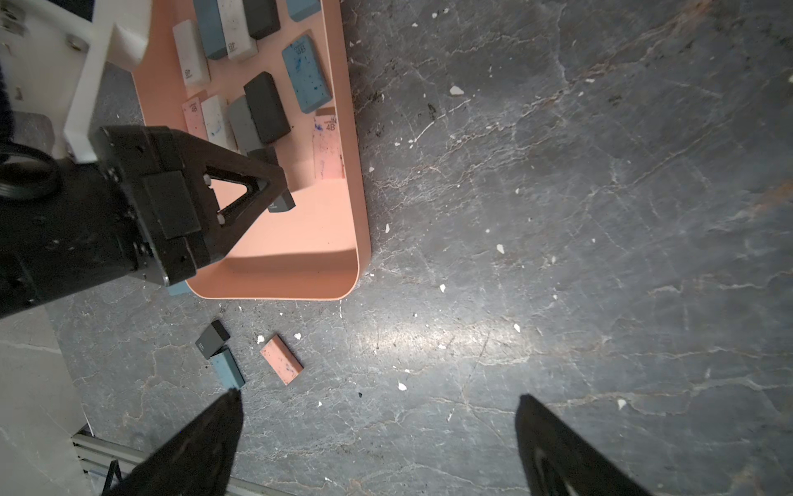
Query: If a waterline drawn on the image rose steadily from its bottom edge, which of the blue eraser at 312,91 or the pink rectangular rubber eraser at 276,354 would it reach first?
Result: the pink rectangular rubber eraser
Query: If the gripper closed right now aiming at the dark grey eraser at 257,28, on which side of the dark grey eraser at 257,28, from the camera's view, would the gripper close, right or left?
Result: right
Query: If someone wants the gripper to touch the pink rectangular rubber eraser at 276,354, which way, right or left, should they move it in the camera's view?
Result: left
